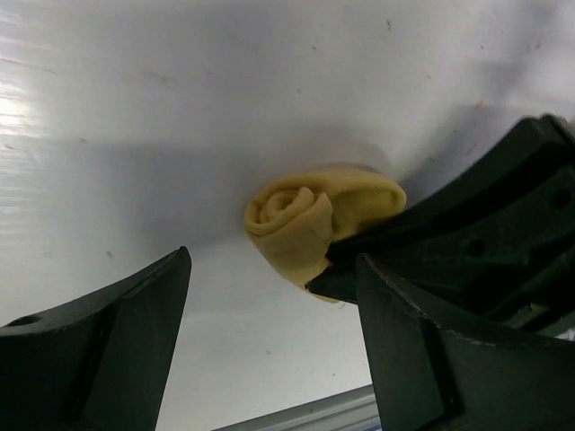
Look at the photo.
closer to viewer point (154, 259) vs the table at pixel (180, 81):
the table at pixel (180, 81)
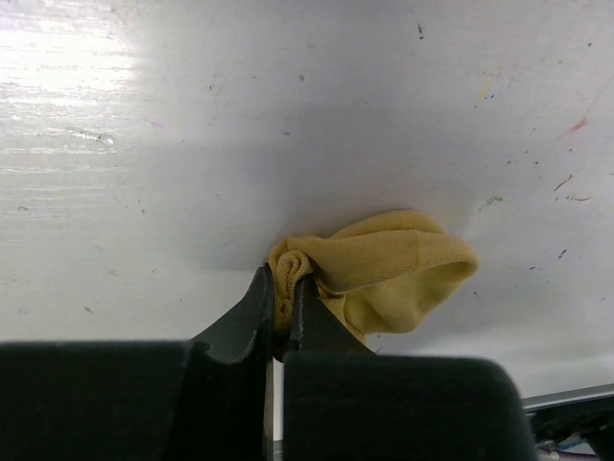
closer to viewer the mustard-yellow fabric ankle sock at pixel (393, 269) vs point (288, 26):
point (288, 26)
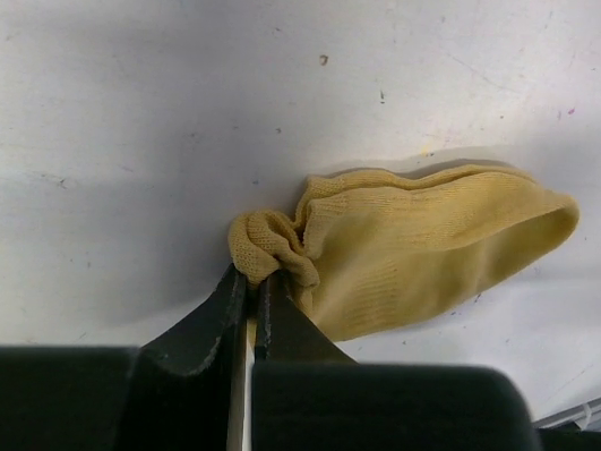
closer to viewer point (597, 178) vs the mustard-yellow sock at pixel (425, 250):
the mustard-yellow sock at pixel (425, 250)
